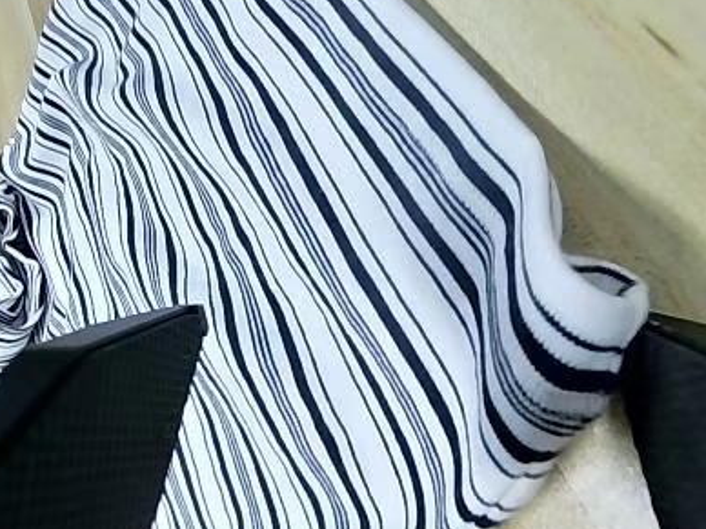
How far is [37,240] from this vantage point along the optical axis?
0.954ft

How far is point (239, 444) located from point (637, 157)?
0.131 meters

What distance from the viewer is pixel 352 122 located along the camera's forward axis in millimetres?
137

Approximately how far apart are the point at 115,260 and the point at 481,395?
7.05 inches

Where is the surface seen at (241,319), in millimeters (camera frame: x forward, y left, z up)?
(166, 32, -16)

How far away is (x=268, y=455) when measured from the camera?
0.155 m

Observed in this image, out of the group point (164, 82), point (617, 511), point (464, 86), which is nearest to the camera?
point (617, 511)

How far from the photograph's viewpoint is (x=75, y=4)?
270 mm

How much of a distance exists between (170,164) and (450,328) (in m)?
0.135

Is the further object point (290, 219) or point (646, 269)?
point (290, 219)

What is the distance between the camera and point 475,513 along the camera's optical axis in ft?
0.345

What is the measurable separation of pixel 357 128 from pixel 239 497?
0.111 metres

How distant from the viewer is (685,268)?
8.5cm

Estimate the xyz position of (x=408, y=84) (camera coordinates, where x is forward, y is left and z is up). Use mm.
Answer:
(126, -13, 41)

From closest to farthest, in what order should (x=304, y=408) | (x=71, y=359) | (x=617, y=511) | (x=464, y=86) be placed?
(x=71, y=359) → (x=617, y=511) → (x=464, y=86) → (x=304, y=408)

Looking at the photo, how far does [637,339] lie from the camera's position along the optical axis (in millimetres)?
75

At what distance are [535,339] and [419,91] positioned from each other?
6.7cm

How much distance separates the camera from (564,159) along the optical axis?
0.329 ft

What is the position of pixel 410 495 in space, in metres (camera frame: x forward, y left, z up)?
(0.117, -0.012, -0.050)

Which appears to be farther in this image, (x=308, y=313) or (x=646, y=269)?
(x=308, y=313)

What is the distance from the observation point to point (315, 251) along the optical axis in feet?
0.474

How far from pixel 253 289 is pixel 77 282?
133 mm
